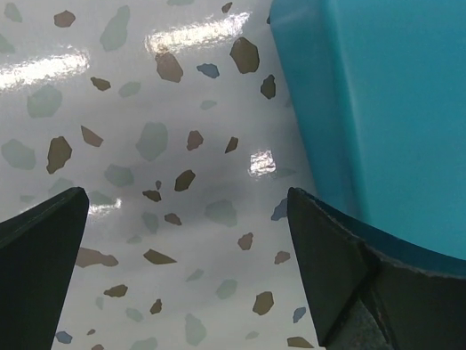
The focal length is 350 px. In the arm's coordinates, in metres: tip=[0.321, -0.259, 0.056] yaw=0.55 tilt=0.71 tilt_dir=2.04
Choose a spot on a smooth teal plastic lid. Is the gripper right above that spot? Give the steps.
Smooth teal plastic lid: at (378, 24)
Spot straight below the gripper: (183, 173)
Error right in the picture ~ 0.064 m
Error up in the picture ~ 0.068 m
Picture right, in the arm's axes = (cos(yaw), sin(yaw)) = (cos(0.55), sin(0.55)) = (0.853, 0.523)
Picture up, in the arm's axes = (-sin(yaw), cos(yaw)) = (-0.523, 0.853)
Move = error right * picture right + error up * picture up = 0.064 * (0.853, 0.523) + 0.068 * (-0.523, 0.853) = (0.019, 0.091) m
New position = tip + move = (0.321, -0.259) + (0.019, 0.091) = (0.340, -0.168) m
Length of the move = sqrt(0.019**2 + 0.091**2) = 0.093 m
Lined up (within 0.02 m)? 0.093 >= 0.02, so no
